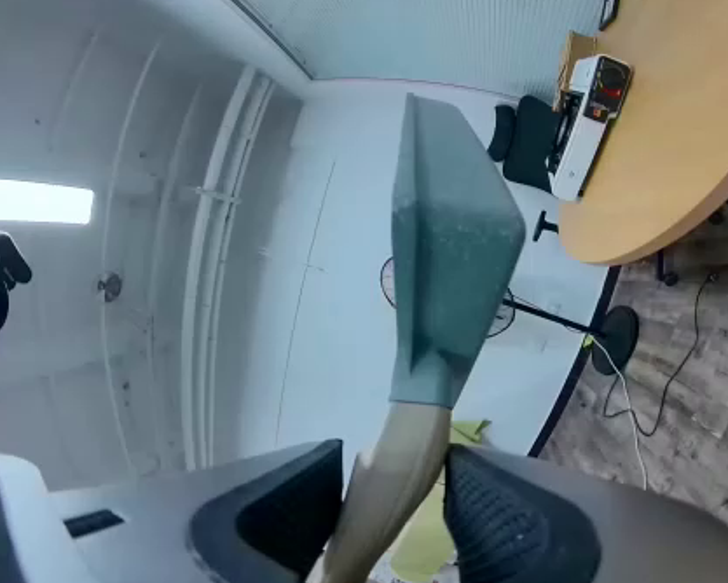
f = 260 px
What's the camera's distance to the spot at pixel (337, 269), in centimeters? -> That's 178.6 centimeters.
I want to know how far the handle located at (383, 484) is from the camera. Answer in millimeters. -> That's 76 millimeters.
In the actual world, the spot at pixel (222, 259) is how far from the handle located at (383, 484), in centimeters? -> 209.6 centimeters or so.
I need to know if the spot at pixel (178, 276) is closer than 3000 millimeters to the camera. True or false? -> True
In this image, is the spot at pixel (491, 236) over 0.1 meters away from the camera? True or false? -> False
